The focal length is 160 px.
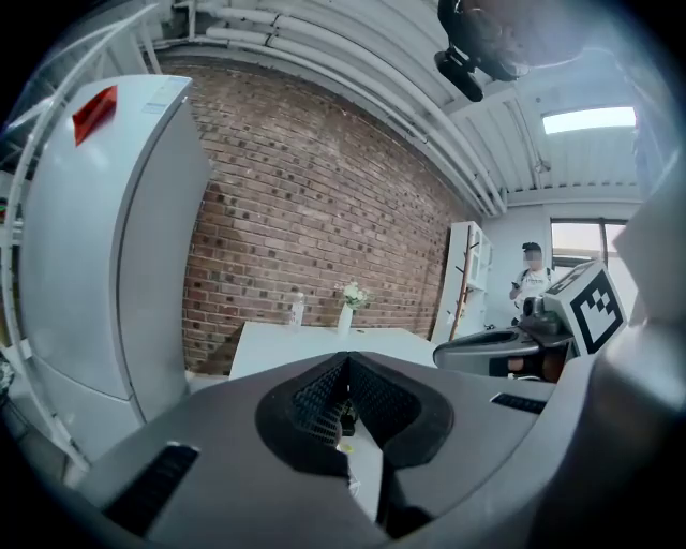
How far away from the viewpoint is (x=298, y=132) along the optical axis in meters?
0.827

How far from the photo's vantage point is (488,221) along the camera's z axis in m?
2.122

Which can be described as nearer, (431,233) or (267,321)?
(267,321)

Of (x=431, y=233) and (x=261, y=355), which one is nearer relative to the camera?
(x=261, y=355)

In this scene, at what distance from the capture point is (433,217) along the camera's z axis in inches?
59.80

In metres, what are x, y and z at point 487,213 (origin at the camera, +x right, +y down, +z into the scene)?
(2.318, -0.966, 2.048)

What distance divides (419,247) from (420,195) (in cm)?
51.0

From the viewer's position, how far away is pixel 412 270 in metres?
1.405

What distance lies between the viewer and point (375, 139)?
1.107m

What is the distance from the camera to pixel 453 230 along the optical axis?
1.592 meters

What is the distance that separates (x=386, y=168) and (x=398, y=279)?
930 mm

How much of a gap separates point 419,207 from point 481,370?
1.588m

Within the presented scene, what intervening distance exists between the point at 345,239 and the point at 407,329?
105.4 centimetres

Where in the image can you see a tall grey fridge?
(118, 247)

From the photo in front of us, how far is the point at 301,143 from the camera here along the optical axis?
849 millimetres

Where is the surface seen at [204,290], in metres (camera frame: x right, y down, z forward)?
(-0.737, 0.089, 0.691)

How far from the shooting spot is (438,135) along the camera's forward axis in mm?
1086

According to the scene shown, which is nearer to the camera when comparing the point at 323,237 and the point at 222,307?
the point at 222,307
